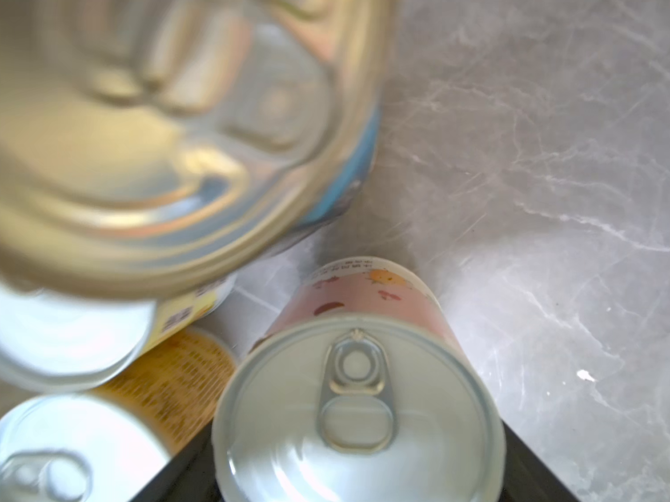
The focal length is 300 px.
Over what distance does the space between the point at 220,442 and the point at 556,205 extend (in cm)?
17.1

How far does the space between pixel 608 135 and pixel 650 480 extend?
0.184 metres

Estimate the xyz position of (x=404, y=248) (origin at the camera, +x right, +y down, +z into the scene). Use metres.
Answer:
(0.037, -0.001, 0.157)

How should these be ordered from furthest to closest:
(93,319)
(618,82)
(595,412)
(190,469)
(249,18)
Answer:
(595,412) → (618,82) → (93,319) → (190,469) → (249,18)

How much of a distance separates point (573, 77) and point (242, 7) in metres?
0.164

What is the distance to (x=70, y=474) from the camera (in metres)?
0.122

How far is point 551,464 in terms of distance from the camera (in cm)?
16.5

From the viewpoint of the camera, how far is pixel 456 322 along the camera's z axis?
6.28 inches

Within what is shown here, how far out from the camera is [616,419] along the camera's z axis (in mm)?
158

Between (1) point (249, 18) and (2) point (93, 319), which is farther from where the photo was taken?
(2) point (93, 319)

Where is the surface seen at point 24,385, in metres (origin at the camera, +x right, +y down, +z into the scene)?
(-0.111, 0.045, 0.113)

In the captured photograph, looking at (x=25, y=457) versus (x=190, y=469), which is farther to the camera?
(x=25, y=457)

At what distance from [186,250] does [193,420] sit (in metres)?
0.106

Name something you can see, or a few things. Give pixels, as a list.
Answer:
- pink can (355,427)

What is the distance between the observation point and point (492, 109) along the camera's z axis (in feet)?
0.473

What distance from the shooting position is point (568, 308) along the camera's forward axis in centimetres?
15.3

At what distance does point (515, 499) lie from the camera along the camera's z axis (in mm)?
65

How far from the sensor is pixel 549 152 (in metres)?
0.144
